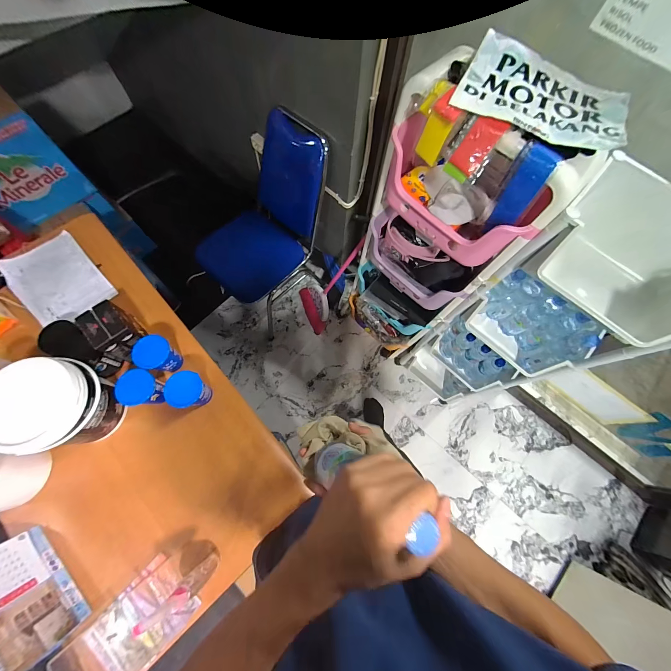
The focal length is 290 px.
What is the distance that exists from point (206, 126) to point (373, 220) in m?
1.892

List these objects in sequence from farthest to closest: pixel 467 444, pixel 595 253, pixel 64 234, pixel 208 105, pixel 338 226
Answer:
pixel 208 105, pixel 467 444, pixel 338 226, pixel 64 234, pixel 595 253

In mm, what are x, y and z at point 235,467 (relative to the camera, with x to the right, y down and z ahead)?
(-264, 349, 755)

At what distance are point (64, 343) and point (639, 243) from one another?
1.554 metres

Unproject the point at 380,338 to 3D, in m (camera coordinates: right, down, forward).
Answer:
(0.241, 0.014, 1.531)

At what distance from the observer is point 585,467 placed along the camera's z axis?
1.695 meters

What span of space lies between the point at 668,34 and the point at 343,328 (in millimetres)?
1495

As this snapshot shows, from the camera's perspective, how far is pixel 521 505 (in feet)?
5.181

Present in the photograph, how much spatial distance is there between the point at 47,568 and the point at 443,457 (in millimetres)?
1588

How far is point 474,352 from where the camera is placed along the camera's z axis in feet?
3.826

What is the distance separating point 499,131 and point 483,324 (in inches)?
26.29

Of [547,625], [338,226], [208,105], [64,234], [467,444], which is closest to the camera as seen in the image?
[547,625]

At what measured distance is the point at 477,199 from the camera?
0.726 meters

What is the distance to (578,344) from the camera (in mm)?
817

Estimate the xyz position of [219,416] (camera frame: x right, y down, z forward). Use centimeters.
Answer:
(-32.3, 22.4, 79.0)

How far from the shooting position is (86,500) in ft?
2.459

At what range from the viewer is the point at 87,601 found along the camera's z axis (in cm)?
66.4

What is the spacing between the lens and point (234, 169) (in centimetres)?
221.4

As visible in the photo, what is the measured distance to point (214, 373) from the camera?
85.2cm

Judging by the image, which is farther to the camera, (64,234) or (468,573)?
(64,234)

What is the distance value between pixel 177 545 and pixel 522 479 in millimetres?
1744

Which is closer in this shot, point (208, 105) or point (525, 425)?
point (525, 425)

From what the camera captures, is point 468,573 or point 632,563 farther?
point 632,563
